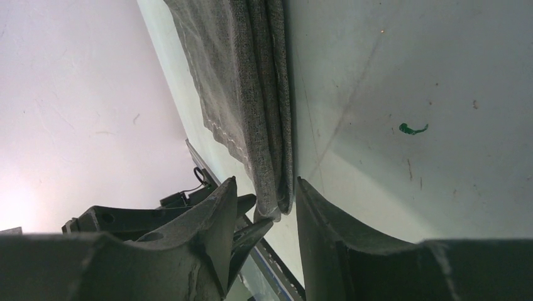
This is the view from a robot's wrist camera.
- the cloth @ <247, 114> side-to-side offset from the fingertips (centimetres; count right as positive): -1.2
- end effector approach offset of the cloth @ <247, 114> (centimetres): 4.9
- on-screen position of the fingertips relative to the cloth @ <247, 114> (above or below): below
